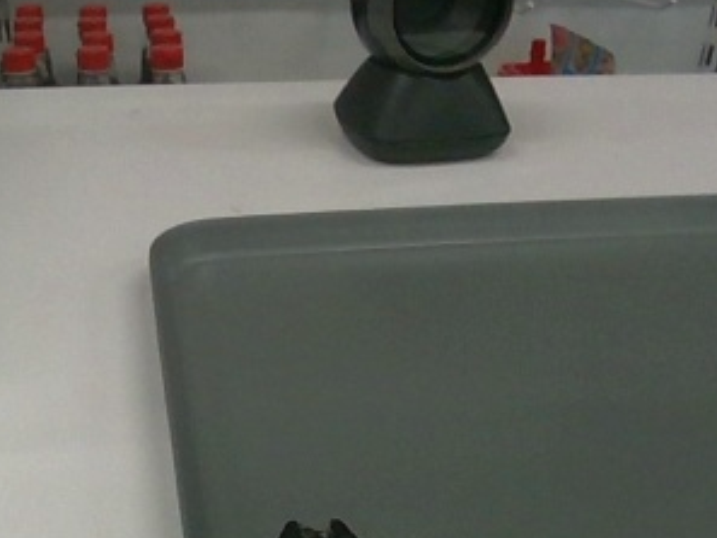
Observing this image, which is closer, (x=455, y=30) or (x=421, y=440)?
(x=421, y=440)

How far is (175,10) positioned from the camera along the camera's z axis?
117.4 centimetres

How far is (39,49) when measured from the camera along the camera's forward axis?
0.952 meters

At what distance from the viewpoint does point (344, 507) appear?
0.308m

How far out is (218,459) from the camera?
1.060 feet

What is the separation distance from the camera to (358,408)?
0.357 meters

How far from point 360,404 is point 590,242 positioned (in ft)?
0.609

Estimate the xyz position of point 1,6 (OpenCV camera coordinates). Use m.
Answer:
(-0.418, -0.310, 1.120)

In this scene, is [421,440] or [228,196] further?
[228,196]

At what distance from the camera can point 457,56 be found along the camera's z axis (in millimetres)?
584

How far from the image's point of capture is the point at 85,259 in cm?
45.9

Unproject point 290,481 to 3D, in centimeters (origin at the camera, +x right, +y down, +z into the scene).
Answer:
(-2.2, 7.0, 31.8)

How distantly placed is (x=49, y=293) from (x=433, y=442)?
191 millimetres

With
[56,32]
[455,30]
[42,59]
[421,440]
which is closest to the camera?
[421,440]

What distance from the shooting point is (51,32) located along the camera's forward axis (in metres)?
1.125

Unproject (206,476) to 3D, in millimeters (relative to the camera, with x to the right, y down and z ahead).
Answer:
(-50, 68, 314)

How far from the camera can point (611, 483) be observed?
0.333 m

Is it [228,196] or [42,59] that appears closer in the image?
[228,196]

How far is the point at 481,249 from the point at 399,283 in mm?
55

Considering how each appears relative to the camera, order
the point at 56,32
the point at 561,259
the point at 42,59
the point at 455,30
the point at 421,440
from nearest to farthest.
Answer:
the point at 421,440, the point at 561,259, the point at 455,30, the point at 42,59, the point at 56,32

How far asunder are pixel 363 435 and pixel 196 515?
0.079 metres

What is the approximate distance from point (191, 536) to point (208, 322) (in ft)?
0.483

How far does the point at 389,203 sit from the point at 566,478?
23.9cm
